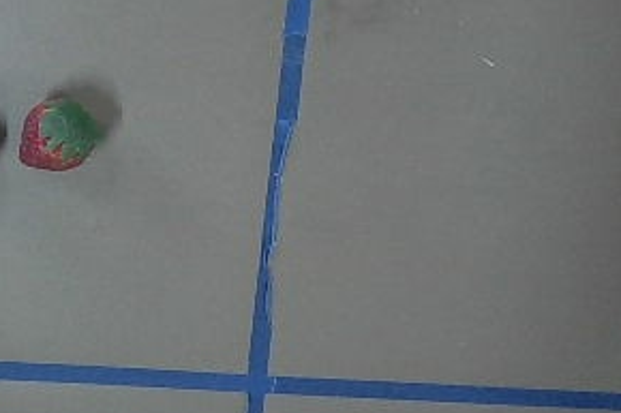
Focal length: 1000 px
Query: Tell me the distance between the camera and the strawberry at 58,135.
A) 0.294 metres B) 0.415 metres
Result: B) 0.415 metres
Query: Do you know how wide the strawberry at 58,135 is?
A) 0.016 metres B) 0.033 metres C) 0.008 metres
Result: B) 0.033 metres
